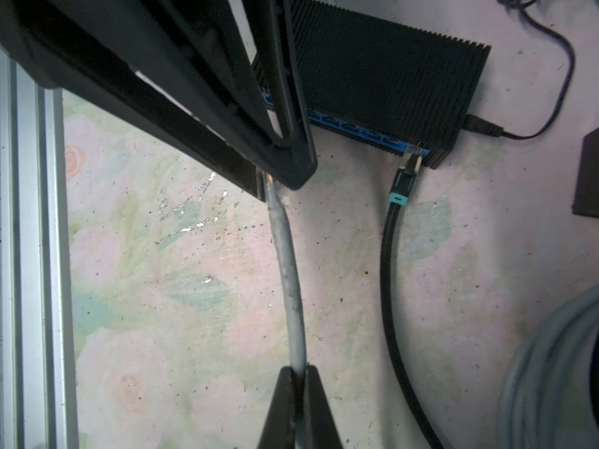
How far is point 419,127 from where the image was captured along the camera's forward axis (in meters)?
0.159

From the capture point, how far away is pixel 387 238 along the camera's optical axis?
167 mm

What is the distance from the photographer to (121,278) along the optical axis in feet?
0.656

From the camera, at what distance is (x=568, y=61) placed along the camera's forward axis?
0.178 metres

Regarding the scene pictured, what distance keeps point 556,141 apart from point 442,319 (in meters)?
0.134

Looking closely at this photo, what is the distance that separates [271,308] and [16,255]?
232 millimetres

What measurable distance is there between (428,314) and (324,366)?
3.06 inches

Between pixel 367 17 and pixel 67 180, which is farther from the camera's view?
pixel 67 180

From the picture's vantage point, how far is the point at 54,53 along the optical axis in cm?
6.6

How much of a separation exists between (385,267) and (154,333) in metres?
0.178

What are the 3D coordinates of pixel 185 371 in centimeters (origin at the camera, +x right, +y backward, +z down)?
(-8.5, -18.4, 10.3)

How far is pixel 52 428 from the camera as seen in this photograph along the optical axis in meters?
0.193

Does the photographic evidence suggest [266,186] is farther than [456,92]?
No

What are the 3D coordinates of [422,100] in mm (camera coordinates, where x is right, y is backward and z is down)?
(76, -160, -71)

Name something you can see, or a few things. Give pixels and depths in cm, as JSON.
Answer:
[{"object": "black switch", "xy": [377, 74], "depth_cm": 16.6}, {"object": "teal collar", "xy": [398, 200], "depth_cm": 16.4}]

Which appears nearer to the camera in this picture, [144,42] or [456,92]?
[144,42]

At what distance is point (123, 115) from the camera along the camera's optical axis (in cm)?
7.9

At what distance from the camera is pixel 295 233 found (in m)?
0.186
